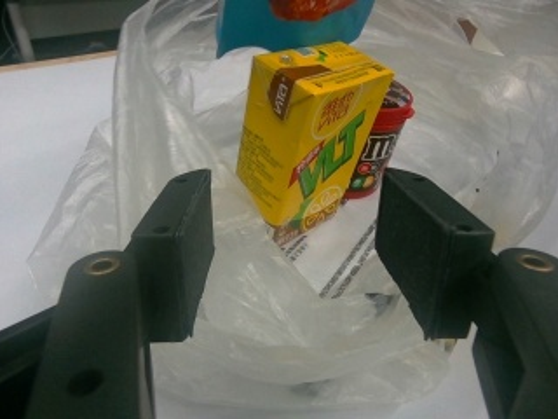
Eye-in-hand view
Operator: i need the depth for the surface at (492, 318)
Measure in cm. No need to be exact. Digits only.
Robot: 7
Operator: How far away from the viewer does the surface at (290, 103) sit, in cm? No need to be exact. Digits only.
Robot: 17
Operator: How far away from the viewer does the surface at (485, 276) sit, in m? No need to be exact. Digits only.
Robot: 0.07
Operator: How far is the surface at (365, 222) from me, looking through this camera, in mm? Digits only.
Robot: 264
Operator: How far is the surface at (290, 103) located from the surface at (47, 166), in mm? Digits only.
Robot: 193
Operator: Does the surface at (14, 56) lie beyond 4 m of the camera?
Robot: No.
